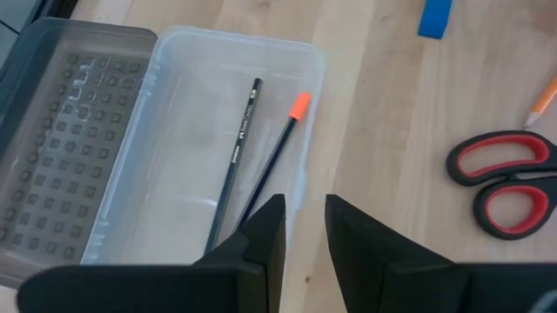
Moving the scissors at (538, 188) which way, left or right, would make it less off-centre in the picture? Format: JSON -> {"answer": "left"}
Which way do you tap the dark pencil at (254, 94), right or left in this view, to open the gap between it and the scissors at (538, 188)? Format: JSON -> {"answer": "left"}
If this photo were mirrored left-to-right, would the orange pencil at (538, 109) then appear to the right of the dark pencil at (254, 94)? Format: JSON -> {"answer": "no"}
Would the orange pencil at (538, 109) mostly fit inside a crop of the image's left half? Format: JSON -> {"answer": "no"}
Going from the bottom of the image toward the top, which do you get to later: the dark pencil at (254, 94) or the scissors at (538, 188)? Format: JSON -> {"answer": "the dark pencil"}
